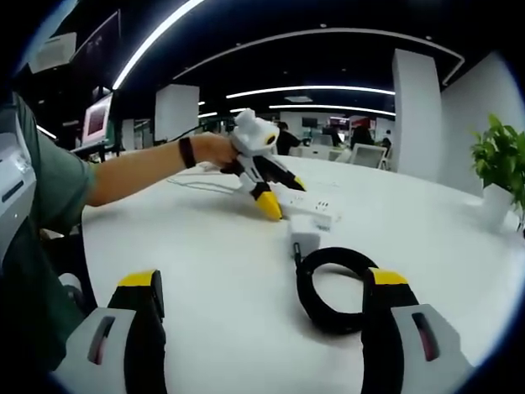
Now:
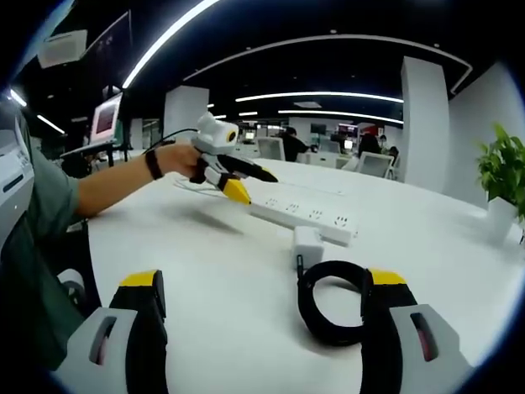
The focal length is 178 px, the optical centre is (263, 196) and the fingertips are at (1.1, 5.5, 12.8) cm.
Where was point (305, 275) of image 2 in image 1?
[303, 262]
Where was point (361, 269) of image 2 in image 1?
[362, 256]
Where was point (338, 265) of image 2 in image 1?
[336, 253]
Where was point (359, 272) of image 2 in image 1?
[359, 260]
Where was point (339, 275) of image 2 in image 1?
[339, 262]
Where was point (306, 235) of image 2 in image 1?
[302, 223]
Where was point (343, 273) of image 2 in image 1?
[343, 260]
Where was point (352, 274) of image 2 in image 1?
[352, 262]
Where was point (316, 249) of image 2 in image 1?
[312, 236]
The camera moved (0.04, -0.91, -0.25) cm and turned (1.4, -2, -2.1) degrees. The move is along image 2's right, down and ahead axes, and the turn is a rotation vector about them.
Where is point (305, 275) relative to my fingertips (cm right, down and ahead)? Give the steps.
In image 1: (303, 262)
Lens distortion: small
Without the rotation = (303, 262) rotated by (-1.4, 2, 2.1) degrees = (307, 269)
Shift in y = 269 − 275 = -6 px, too small to triangulate
Estimated depth ≈ 15.8 cm
Right of the camera ≈ 4.1 cm
Down from the camera ≈ 7.7 cm
Offset = (right, down, depth) − fingertips = (4.1, 7.7, 15.8) − (1.1, 5.5, 12.8) = (3.0, 2.2, 3.0) cm
Would closing now pinch that exact spot? no
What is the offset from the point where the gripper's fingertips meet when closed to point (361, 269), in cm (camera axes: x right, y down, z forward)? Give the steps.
In image 1: (362, 256)
Lens distortion: too large to triangulate
Estimated depth ≈ 16.4 cm
Right of the camera ≈ 10.9 cm
Down from the camera ≈ 8.1 cm
Offset = (right, down, depth) − fingertips = (10.9, 8.1, 16.4) − (1.1, 5.5, 12.8) = (9.8, 2.6, 3.6) cm
Would closing now pinch that exact spot? no
